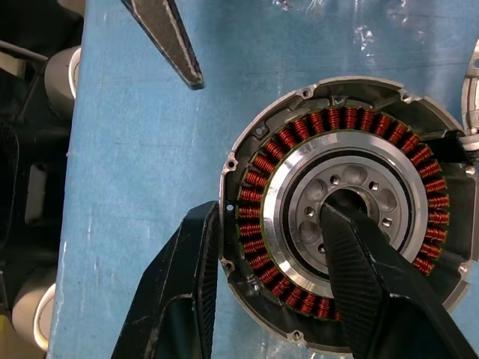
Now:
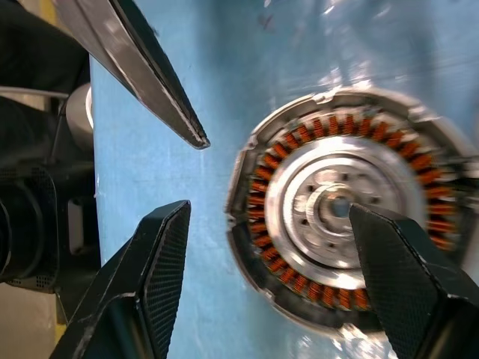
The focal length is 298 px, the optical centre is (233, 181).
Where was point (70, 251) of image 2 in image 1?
[25, 221]
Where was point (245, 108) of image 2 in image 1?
[249, 79]
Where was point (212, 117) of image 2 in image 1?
[213, 84]
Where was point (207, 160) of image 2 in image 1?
[201, 129]
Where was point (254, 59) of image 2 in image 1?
[266, 32]
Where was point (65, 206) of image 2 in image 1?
[27, 170]
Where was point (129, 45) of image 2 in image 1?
out of view
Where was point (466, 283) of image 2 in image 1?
on the gripper
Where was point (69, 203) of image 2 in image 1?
[32, 167]
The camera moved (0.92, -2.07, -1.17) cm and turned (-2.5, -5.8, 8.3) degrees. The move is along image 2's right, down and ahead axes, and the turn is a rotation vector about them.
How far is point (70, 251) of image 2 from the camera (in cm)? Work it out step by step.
In image 1: (25, 221)
Lens distortion: small
Without the rotation = (25, 221) rotated by (2.5, 5.8, -8.3) degrees = (74, 231)
Disparity in y = 231 - 251 = -20 px
Pixels from centre = 231 - 181 = 50 px
Depth = (focal length · move down - pixels from centre · move ahead) / disparity = (298 · (-2.07) - 50 · (-1.17)) / (-20) = (-616.86 - (-58.5)) / (-20) = -558.36 / (-20) = 27.9 cm
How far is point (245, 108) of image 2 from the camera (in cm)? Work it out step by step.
In image 1: (249, 79)
Lens distortion: small
Without the rotation = (249, 79) rotated by (2.5, 5.8, -8.3) degrees = (264, 60)
Disparity in y = 60 - 108 = -48 px
Pixels from centre = 60 - 181 = -121 px
Depth = (focal length · move down - pixels from centre · move ahead) / disparity = (298 · (-2.07) - (-121) · (-1.17)) / (-48) = (-616.86 - 141.57) / (-48) = -758.43 / (-48) = 15.8 cm
